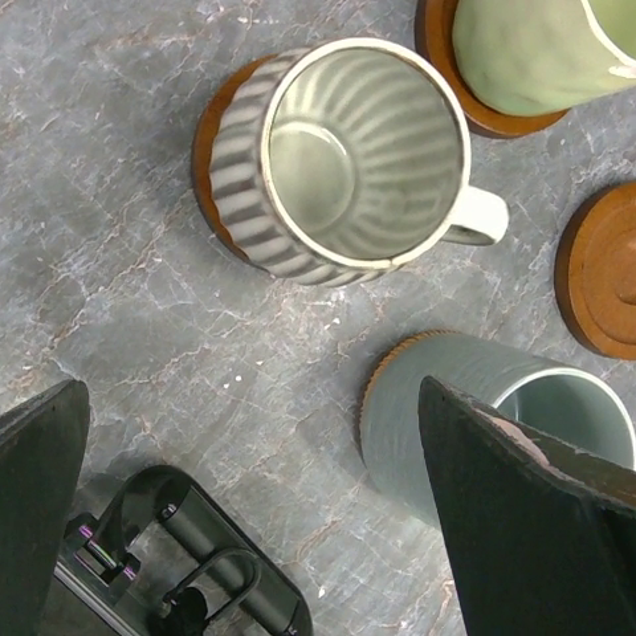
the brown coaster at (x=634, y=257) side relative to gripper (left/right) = right
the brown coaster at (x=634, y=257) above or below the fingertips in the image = above
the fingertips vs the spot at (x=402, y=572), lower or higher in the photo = higher
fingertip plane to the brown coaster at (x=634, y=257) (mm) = 171
